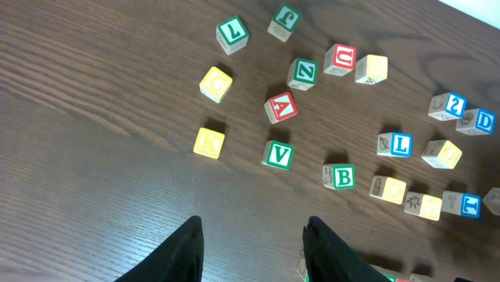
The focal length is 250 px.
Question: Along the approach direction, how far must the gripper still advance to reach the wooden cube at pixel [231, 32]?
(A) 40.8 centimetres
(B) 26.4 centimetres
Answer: B

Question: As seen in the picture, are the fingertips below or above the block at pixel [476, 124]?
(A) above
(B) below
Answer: B

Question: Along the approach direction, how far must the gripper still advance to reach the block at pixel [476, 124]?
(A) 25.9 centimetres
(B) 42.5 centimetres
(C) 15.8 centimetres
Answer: A

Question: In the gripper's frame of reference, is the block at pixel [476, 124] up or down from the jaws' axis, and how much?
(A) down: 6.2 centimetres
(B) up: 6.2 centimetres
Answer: A

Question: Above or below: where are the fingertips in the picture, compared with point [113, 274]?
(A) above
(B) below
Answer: A

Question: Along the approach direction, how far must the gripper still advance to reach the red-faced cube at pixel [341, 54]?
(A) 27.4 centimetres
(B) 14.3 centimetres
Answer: A

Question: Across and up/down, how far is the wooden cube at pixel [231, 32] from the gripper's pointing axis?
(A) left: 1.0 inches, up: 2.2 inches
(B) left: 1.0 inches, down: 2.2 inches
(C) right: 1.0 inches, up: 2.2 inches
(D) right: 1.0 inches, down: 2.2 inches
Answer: A

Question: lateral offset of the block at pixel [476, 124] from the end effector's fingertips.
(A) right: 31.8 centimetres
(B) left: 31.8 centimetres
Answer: A

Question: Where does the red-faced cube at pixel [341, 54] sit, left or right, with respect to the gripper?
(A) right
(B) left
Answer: A

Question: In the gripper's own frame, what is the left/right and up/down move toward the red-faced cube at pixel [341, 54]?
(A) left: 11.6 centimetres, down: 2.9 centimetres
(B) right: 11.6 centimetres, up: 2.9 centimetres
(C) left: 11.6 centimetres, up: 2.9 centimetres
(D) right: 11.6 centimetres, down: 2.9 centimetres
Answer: B

